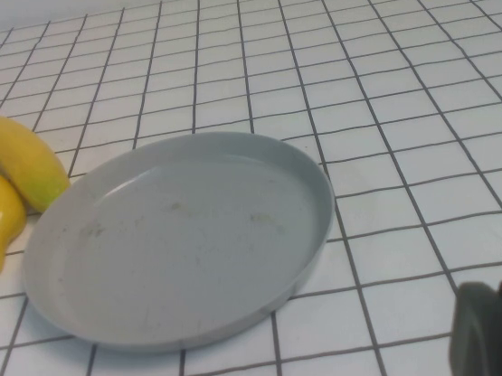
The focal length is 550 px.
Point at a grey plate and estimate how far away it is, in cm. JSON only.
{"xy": [187, 238], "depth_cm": 35.0}
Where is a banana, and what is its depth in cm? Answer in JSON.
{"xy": [31, 165], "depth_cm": 38.8}
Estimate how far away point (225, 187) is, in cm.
38.3
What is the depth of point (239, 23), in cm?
61.4
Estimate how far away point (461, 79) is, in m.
0.456
